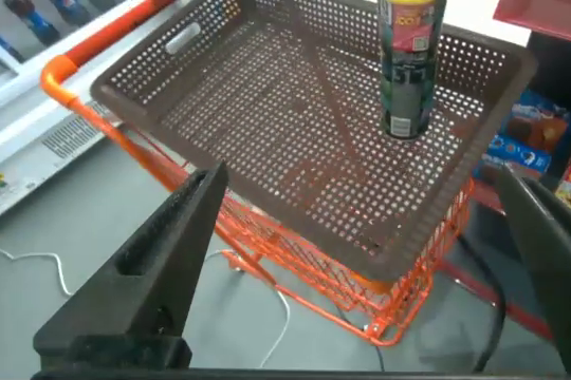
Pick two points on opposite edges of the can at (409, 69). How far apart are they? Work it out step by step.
Real span ~ 6.0 cm
Endpoints: (382, 69), (436, 69)
Apparent span = 436 - 382 = 54 px
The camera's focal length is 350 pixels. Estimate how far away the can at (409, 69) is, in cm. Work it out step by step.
Depth = focal length * real span / apparent span = 350 * 6.0 / 54 = 38.9 cm
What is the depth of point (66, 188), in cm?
154.9
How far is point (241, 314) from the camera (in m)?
1.202
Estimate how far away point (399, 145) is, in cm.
49.0
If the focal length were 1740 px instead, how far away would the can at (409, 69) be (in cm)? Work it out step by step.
Depth = focal length * real span / apparent span = 1740 * 6.0 / 54 = 193.3 cm
